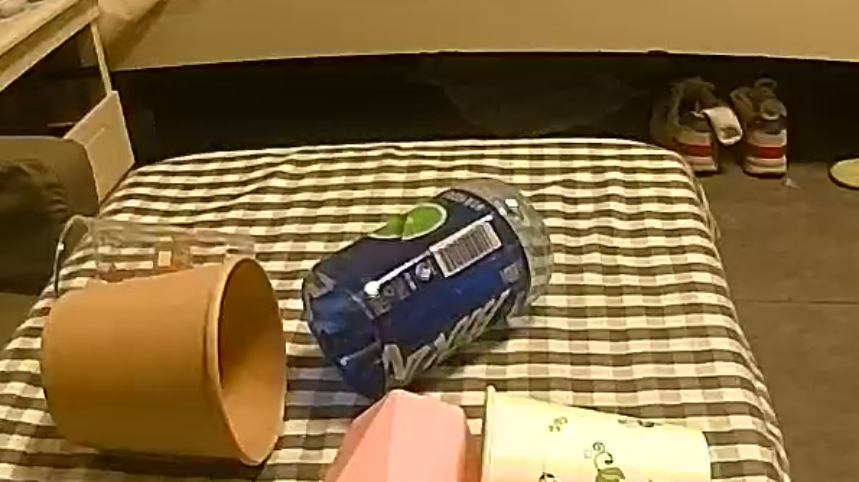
> Does the width of the brown paper cup at pixel (172, 364) exceed 10cm?
no
> What's nearer the camera in this picture, the brown paper cup at pixel (172, 364) or the blue plastic bottle at pixel (454, 266)? Answer in a sentence.
Of the brown paper cup at pixel (172, 364) and the blue plastic bottle at pixel (454, 266), the one in front from the camera's view is the brown paper cup.
> Would you mind estimating how wide the blue plastic bottle at pixel (454, 266) is? Answer in a sentence.
The true width of the blue plastic bottle at pixel (454, 266) is 6.7cm.
> What's your best estimate of how long the blue plastic bottle at pixel (454, 266) is? Answer in a sentence.
In the real world, the longest dimension of the blue plastic bottle at pixel (454, 266) is about 12.2cm.
